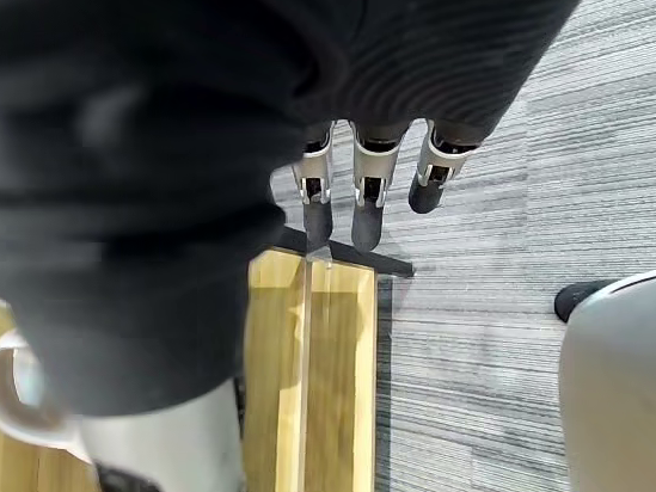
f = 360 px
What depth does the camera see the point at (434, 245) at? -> 61.0 centimetres
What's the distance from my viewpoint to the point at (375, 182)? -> 15.3 centimetres
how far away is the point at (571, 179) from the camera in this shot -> 50.1 centimetres
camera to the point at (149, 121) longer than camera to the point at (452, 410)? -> no
